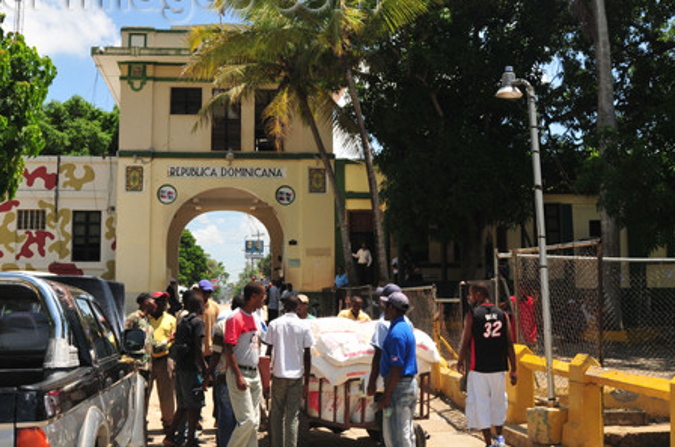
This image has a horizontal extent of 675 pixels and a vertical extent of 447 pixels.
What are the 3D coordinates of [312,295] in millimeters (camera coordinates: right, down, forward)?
(-760, 2194, 25686)

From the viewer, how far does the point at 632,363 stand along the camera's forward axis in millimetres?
14814

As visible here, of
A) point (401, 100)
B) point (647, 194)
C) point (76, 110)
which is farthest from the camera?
point (76, 110)

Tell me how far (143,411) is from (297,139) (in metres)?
21.0

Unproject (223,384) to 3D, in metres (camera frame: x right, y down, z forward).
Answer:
(-1.17, 1.65, 8.68)

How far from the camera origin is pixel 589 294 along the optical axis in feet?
39.2

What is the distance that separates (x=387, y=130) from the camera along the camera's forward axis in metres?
25.5

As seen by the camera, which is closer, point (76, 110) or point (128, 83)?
point (128, 83)

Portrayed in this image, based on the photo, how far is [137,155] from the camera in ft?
89.8

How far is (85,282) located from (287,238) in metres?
17.6

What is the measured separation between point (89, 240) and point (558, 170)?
1569cm

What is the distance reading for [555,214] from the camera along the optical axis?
101 feet

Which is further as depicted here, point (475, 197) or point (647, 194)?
point (475, 197)

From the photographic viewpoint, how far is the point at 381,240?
22.6m

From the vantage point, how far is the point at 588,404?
862 centimetres

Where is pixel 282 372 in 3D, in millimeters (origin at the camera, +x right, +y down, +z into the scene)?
(-556, 1502, 8542)

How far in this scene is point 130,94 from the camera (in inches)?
1086

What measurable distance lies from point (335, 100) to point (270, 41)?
453 centimetres

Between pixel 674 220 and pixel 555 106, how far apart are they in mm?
8094

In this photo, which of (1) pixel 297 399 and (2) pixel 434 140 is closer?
(1) pixel 297 399

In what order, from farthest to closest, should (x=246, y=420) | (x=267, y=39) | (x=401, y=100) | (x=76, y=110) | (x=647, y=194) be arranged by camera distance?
1. (x=76, y=110)
2. (x=401, y=100)
3. (x=267, y=39)
4. (x=647, y=194)
5. (x=246, y=420)

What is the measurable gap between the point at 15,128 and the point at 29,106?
48 cm

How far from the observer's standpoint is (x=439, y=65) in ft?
80.0
